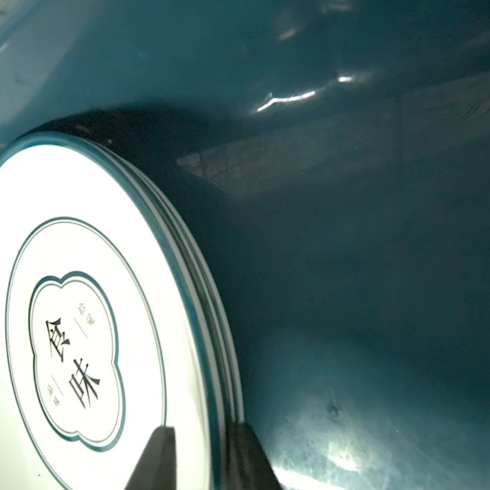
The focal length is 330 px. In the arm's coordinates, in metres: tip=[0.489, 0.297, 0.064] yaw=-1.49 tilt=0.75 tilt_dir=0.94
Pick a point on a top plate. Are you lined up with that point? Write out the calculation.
Top plate: at (67, 336)
Where the gripper would land, going straight down: (207, 430)
Offset right in the picture ≈ -0.095 m
Offset up in the picture ≈ 0.010 m
Picture right, in the arm's axes = (cos(yaw), sin(yaw)) = (cos(-1.49), sin(-1.49)) = (0.081, -0.997)
Picture up, in the arm's axes = (-sin(yaw), cos(yaw)) = (0.997, 0.081)
Move = offset right × picture right + offset up × picture up = -0.095 × (0.081, -0.997) + 0.010 × (0.997, 0.081) = (0.002, 0.096) m
New position = tip + move = (0.489, 0.297) + (0.002, 0.096) = (0.491, 0.393) m
Length of the move = √(0.002² + 0.096²) = 0.096 m
Lined up (within 0.02 m)? 0.096 ≥ 0.02, so no
